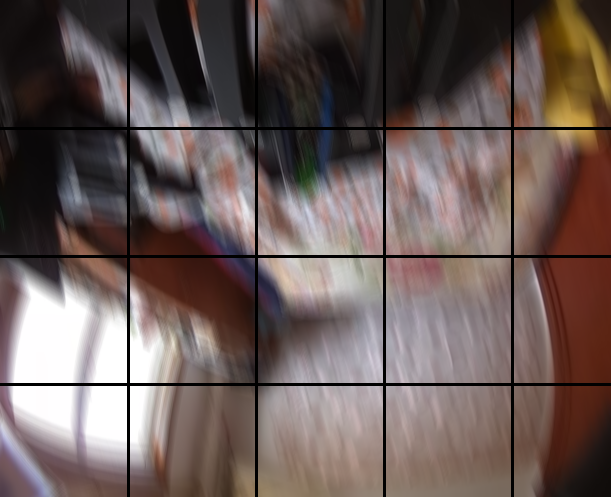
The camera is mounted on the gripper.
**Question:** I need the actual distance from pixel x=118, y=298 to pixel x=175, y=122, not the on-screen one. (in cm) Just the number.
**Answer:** 154

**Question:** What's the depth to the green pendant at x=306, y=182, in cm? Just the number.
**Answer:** 12

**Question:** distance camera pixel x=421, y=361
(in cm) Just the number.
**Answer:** 147

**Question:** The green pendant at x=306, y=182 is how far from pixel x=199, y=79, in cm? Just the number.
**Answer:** 8

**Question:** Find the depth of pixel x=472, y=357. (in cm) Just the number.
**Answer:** 128

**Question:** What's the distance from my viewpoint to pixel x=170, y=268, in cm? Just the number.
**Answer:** 127

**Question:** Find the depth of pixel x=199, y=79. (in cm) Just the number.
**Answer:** 6

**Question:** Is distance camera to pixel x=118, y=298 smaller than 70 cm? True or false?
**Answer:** False

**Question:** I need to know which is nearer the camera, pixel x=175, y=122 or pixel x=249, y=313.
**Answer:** pixel x=175, y=122

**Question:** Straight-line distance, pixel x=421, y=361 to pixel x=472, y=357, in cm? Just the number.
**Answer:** 43

